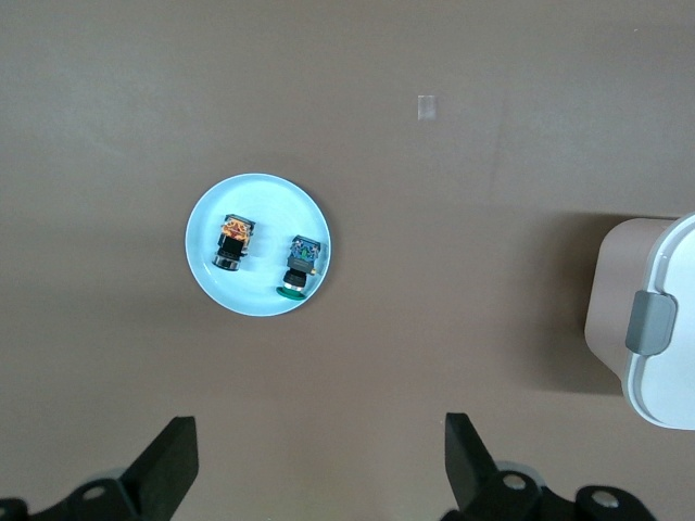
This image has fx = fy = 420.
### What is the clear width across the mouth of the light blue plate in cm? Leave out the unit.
17.6

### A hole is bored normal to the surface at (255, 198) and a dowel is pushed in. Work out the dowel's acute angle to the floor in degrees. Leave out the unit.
88

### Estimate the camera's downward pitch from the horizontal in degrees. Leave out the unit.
79

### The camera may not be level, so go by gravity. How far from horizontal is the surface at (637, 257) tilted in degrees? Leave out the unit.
76

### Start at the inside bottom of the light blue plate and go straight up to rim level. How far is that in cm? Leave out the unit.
1.6

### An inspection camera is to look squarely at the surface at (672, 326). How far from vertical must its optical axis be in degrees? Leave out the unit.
9

